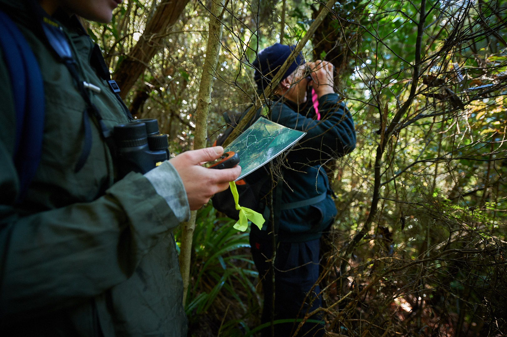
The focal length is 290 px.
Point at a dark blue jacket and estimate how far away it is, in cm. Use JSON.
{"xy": [310, 163], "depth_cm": 115.1}
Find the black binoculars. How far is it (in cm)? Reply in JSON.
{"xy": [139, 146], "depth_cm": 58.1}
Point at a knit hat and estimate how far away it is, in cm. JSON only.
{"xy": [273, 63], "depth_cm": 113.7}
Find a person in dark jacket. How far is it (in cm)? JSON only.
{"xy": [299, 187], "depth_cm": 112.6}
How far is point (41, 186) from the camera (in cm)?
50.3
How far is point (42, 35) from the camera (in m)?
0.516
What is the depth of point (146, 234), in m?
0.519
